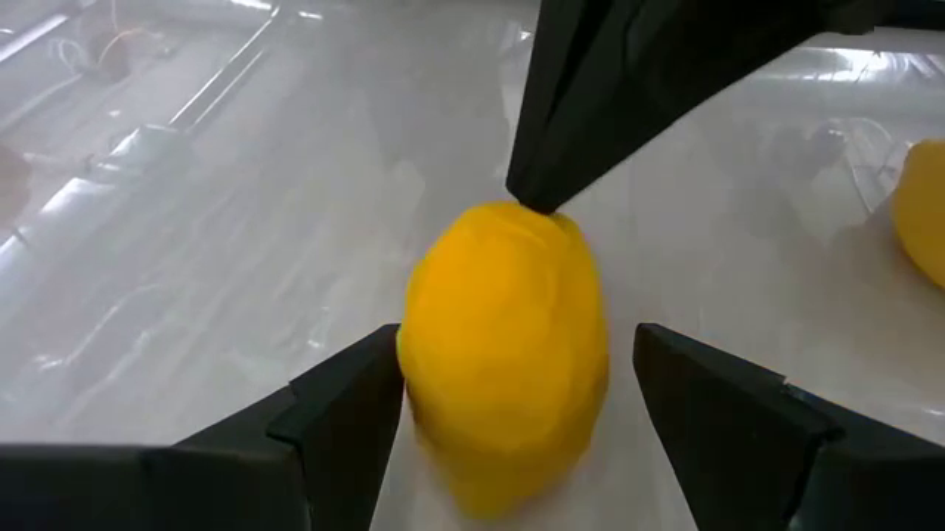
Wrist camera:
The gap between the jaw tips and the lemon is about 2.7 cm.
